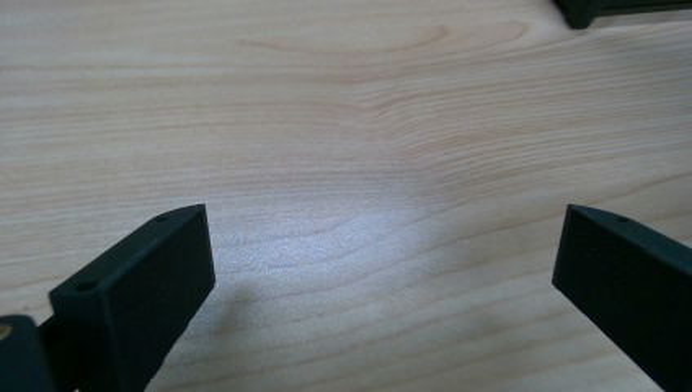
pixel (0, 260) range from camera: 16.7 cm
